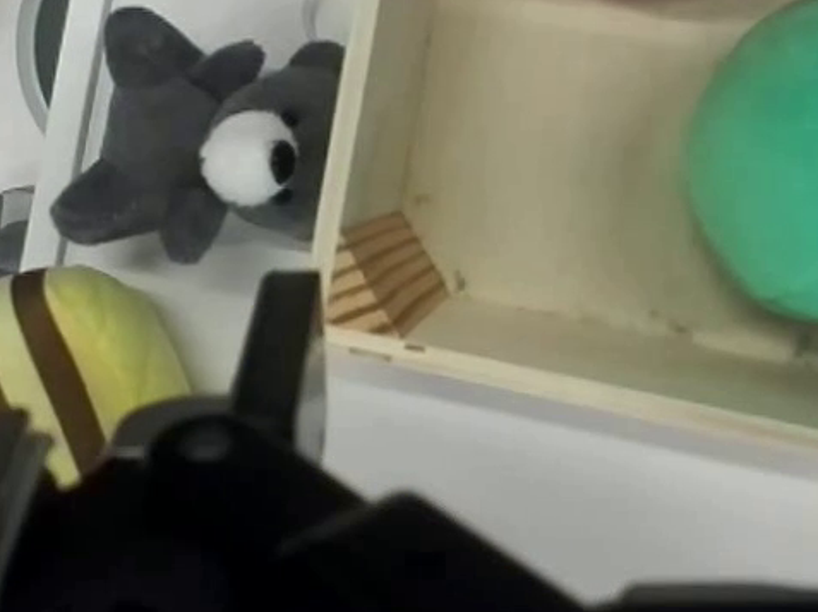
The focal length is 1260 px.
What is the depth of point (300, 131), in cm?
25.1
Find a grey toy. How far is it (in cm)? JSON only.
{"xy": [220, 127], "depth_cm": 24.4}
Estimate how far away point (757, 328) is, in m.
0.26
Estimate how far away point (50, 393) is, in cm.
27.7
